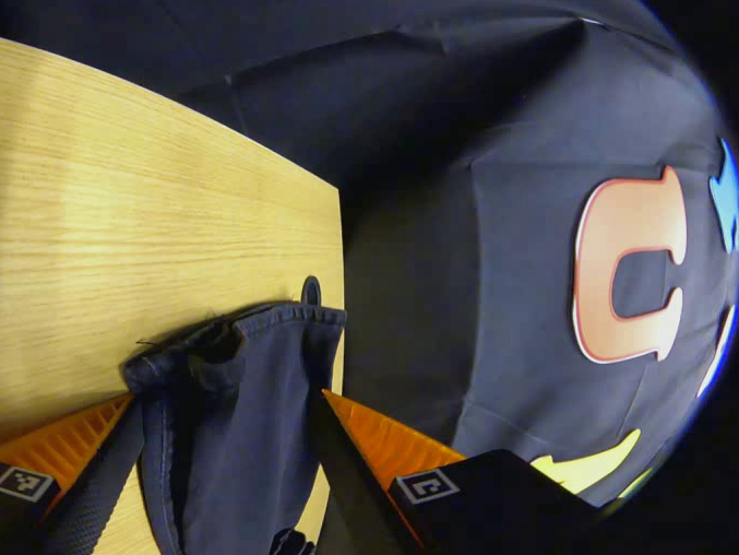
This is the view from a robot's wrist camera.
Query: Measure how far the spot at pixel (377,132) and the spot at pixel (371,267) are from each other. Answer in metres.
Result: 0.209
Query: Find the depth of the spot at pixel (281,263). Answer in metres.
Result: 0.279
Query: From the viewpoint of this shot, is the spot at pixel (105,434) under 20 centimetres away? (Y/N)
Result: Y.
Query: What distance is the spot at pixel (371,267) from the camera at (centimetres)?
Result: 46.1
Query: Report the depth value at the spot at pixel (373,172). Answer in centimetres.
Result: 45.8
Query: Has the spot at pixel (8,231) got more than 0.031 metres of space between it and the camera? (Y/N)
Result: Y.
